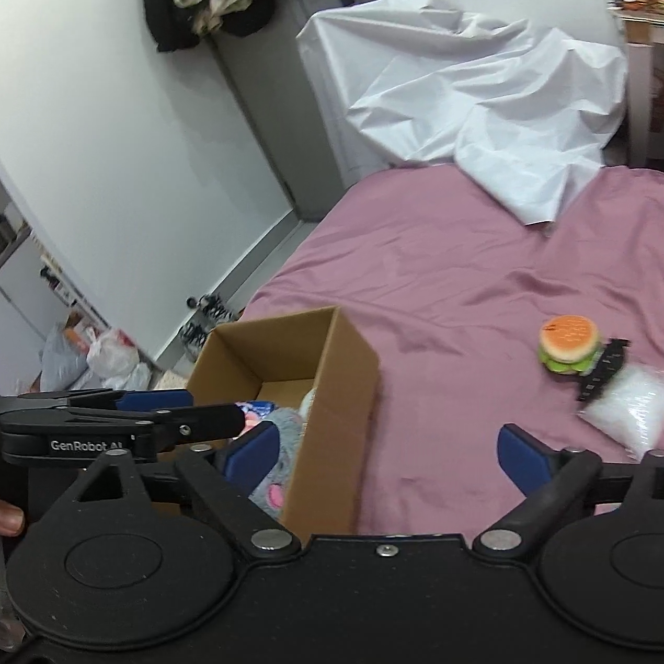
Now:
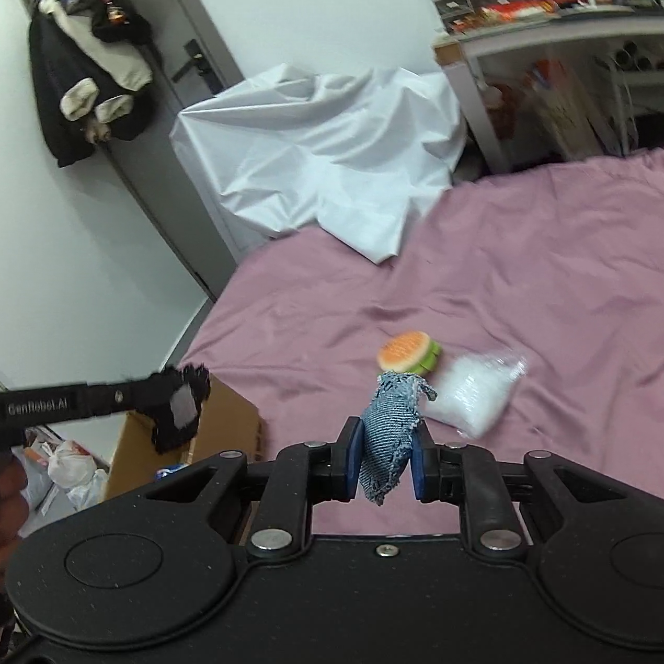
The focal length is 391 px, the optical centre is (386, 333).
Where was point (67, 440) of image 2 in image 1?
[114, 328]
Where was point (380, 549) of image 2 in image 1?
on the gripper
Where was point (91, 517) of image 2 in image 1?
on the gripper
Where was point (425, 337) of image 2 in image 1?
[594, 328]
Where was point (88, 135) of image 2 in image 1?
[195, 26]
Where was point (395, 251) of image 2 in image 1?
[552, 219]
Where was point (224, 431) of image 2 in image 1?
[345, 381]
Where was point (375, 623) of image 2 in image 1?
on the gripper
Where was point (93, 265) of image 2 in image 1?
[178, 157]
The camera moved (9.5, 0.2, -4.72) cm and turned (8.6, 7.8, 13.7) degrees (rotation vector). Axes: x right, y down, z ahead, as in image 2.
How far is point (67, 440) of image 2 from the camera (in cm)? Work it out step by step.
Match in image 1: (114, 328)
Lens distortion: too large to triangulate
Estimated depth ≈ 109.4 cm
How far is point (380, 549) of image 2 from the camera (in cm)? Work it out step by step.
Match in image 1: it moves with the camera, so can't triangulate
Estimated depth ≈ 5.6 cm
